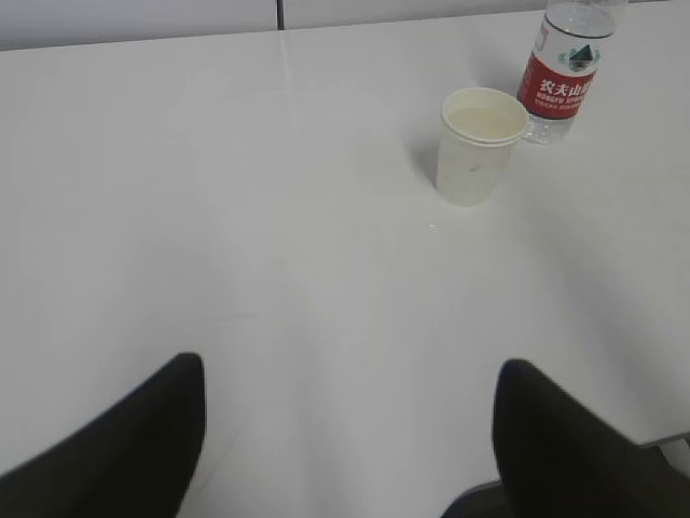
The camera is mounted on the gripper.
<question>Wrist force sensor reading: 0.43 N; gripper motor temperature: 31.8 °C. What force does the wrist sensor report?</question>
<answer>The wrist sensor reports a force of 0.43 N.</answer>
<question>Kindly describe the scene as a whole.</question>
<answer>A largely empty white table fills most of the view. A pale cup stands towards the upper right, with a clear, red-labelled plastic bottle beside it at the edge of the picture. Two dark, blurred gripper fingers extend into view from the bottom.</answer>
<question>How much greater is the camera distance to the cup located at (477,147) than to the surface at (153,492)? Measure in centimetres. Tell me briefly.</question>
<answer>Estimated 32.8 centimetres.</answer>
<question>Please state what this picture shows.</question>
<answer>The picture shows a pale paper cup and a clear plastic bottle with a red label on a white table, with two dark gripper fingers at the lower edge.</answer>
